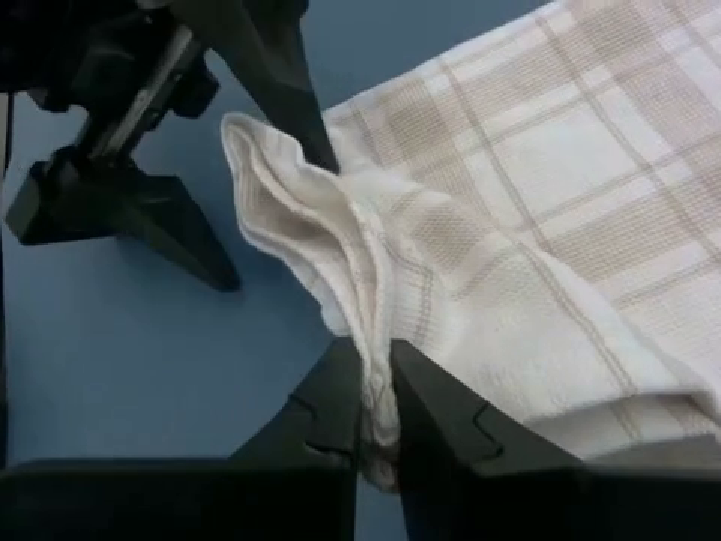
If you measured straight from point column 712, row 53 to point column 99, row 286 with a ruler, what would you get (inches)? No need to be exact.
11
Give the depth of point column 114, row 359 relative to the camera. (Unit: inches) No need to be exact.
8
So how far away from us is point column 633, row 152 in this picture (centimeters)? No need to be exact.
17
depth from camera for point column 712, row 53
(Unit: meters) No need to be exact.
0.18
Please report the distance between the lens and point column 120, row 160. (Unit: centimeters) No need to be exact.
21
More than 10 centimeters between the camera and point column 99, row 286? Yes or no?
yes
